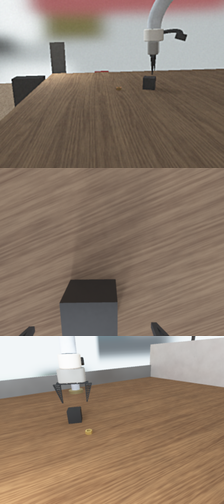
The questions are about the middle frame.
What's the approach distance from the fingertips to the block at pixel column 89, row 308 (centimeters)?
approx. 1.9 cm
